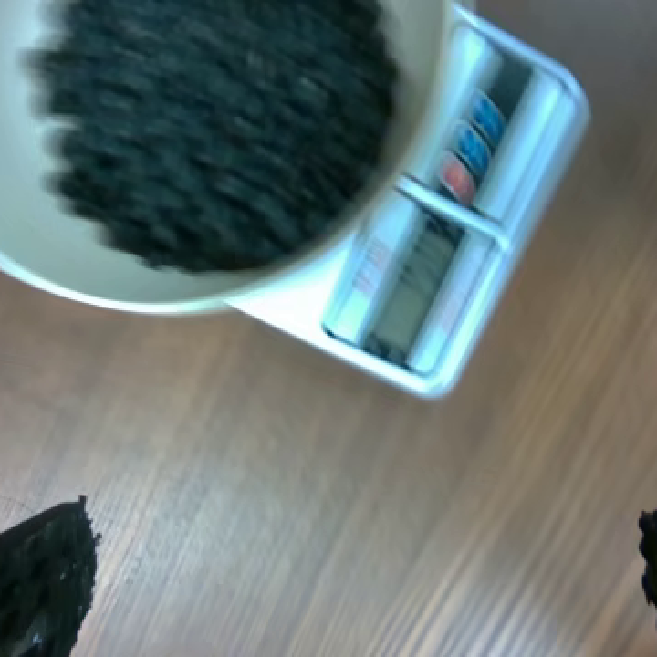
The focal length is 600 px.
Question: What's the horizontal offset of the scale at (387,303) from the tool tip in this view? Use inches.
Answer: Right 0.1 inches

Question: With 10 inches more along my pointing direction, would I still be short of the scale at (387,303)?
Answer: Nope

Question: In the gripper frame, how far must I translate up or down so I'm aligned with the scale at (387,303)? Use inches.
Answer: Down 1.2 inches

